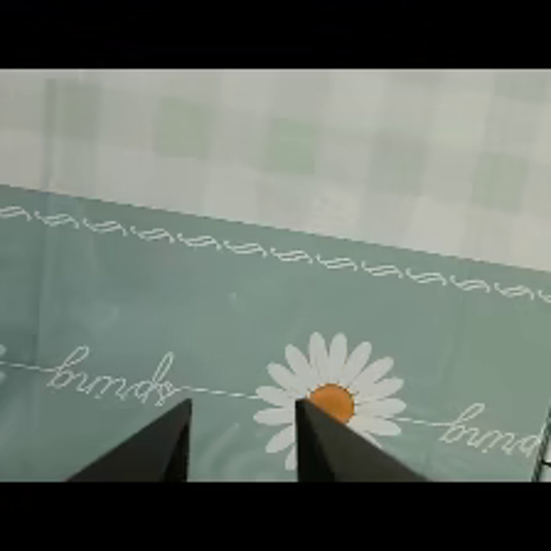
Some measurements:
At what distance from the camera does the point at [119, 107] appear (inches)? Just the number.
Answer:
16.0
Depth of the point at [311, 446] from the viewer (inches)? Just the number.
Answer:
6.7
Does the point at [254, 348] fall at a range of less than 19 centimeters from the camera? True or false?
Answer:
false
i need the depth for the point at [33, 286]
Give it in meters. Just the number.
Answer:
0.428
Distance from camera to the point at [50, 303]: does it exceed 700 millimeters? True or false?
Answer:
false
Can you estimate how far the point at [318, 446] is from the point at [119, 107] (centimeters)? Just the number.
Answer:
32.5
